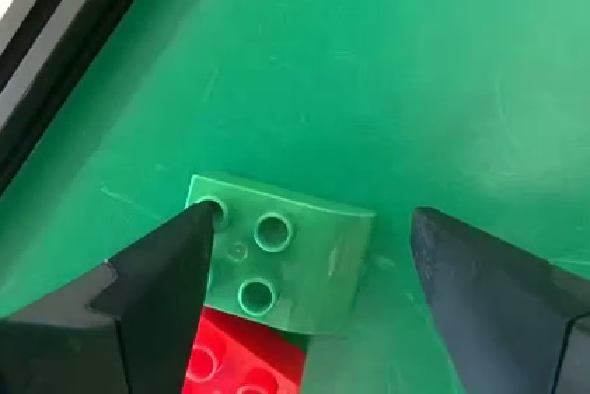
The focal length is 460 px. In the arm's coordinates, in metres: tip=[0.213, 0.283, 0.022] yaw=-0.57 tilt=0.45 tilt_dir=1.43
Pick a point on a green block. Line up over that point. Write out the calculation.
Green block: at (275, 257)
Going straight down, the gripper lands at: (313, 226)
Offset right in the picture ≈ -0.009 m
Offset up in the picture ≈ -0.007 m
Picture right, in the arm's axes = (cos(yaw), sin(yaw)) = (cos(-0.57), sin(-0.57)) = (0.842, -0.540)
Picture up, in the arm's axes = (-sin(yaw), cos(yaw)) = (0.540, 0.842)
Move = offset right × picture right + offset up × picture up = -0.009 × (0.842, -0.540) + (-0.007) × (0.540, 0.842) = (-0.011, -0.001) m
New position = tip + move = (0.213, 0.283) + (-0.011, -0.001) = (0.202, 0.282) m
Length of the move = √((-0.011)² + (-0.001)²) = 0.011 m
Already lined up (within 0.02 m)? 0.011 < 0.02, so yes
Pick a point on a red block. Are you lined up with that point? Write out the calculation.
Red block: at (238, 363)
Going straight down, the gripper lands at: (313, 226)
Offset right in the picture ≈ -0.019 m
Offset up in the picture ≈ -0.034 m
Picture right, in the arm's axes = (cos(yaw), sin(yaw)) = (cos(-0.57), sin(-0.57)) = (0.842, -0.540)
Picture up, in the arm's axes = (-sin(yaw), cos(yaw)) = (0.540, 0.842)
Move = offset right × picture right + offset up × picture up = -0.019 × (0.842, -0.540) + (-0.034) × (0.540, 0.842) = (-0.034, -0.018) m
New position = tip + move = (0.213, 0.283) + (-0.034, -0.018) = (0.179, 0.265) m
Length of the move = √((-0.034)² + (-0.018)²) = 0.038 m
Lined up (within 0.02 m)? 0.038 ≥ 0.02, so no
